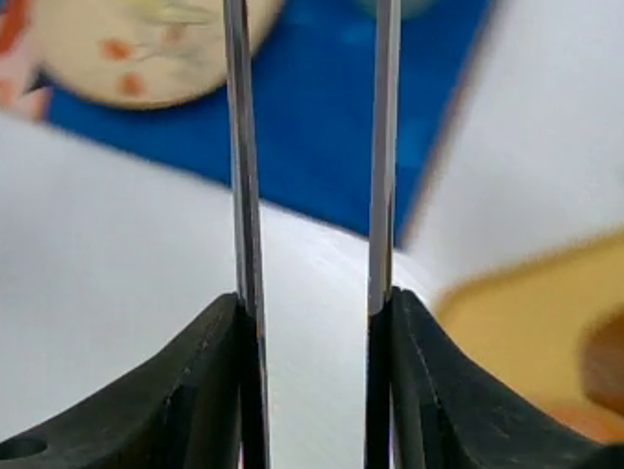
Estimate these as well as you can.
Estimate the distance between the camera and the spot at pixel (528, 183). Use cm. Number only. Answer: 43.1
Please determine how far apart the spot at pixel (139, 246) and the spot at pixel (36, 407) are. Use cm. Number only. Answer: 11.8
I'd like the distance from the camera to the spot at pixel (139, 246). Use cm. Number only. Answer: 48.4
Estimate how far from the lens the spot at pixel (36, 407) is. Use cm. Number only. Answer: 46.6
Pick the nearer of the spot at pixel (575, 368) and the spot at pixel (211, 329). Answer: spot at pixel (211, 329)
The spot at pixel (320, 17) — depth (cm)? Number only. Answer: 49.7
